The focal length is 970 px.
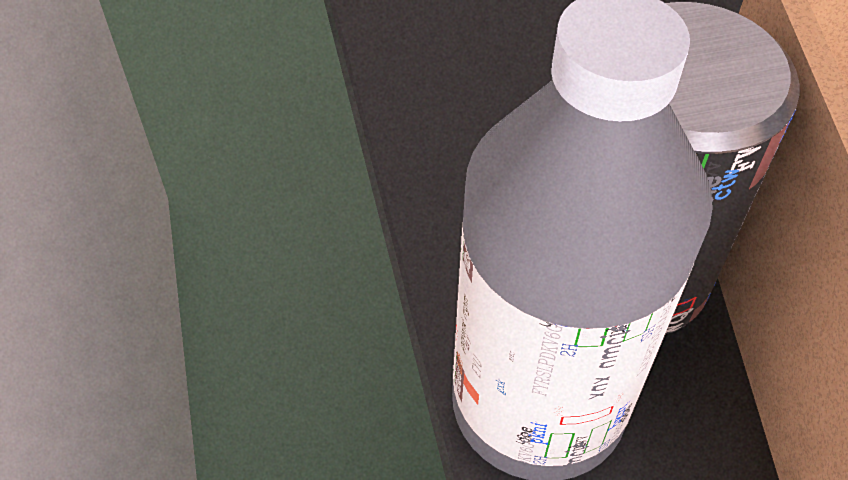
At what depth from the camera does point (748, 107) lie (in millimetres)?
298

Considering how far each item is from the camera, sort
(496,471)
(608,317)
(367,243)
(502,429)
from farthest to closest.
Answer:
(367,243)
(496,471)
(502,429)
(608,317)

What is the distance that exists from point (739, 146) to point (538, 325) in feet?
0.281

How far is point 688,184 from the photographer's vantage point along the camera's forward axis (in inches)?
9.82

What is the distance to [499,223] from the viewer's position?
0.834 ft

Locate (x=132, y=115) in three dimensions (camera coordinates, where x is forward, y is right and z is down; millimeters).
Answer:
(1031, -309, -132)

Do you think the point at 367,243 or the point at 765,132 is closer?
the point at 765,132

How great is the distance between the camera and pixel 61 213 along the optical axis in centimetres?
62.0

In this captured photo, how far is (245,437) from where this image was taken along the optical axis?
102.7 centimetres

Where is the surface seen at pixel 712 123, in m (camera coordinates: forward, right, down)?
(0.294, 0.087, -0.035)

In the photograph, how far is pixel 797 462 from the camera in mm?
340

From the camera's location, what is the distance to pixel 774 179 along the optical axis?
344 millimetres

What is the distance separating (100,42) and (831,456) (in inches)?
30.64

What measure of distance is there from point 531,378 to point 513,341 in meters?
0.018

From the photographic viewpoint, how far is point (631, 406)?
0.331 meters

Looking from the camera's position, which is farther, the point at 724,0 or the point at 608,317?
the point at 724,0

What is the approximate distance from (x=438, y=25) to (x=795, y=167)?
22.2 cm
